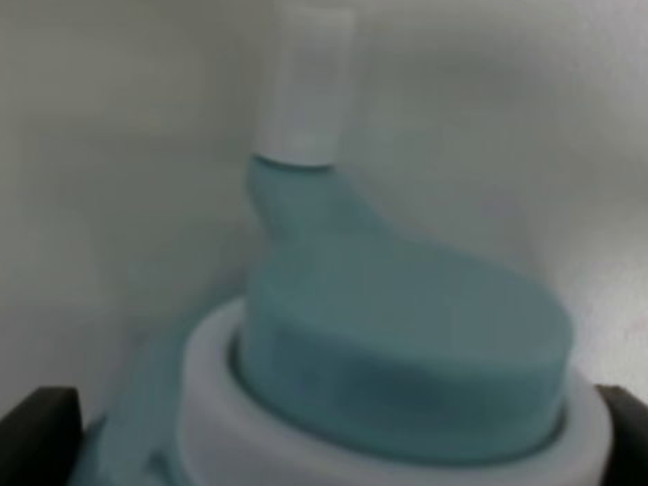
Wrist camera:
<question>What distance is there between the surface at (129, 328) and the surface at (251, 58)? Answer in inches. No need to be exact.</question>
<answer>The distance is about 2 in.</answer>
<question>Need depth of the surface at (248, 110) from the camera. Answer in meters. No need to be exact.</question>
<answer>Somewhere near 0.13 m.</answer>
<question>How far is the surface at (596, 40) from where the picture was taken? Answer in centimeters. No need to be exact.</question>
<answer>About 12 cm.</answer>
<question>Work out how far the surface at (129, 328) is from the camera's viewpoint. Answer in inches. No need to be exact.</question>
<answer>Looks like 5 in.</answer>
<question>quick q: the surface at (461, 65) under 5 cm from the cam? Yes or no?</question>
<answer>no</answer>
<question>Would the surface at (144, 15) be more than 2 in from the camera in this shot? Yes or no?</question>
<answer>yes</answer>
